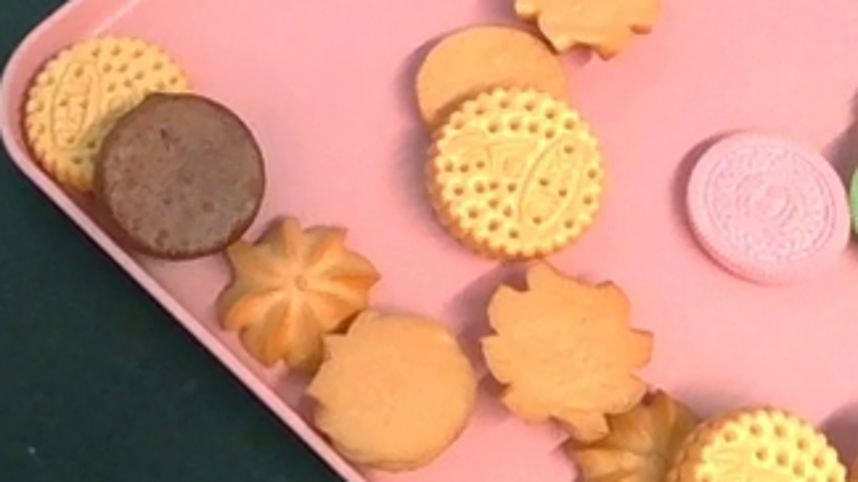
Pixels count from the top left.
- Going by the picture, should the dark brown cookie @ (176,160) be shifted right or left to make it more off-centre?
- Left
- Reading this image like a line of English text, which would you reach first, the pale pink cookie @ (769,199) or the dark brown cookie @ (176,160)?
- The dark brown cookie
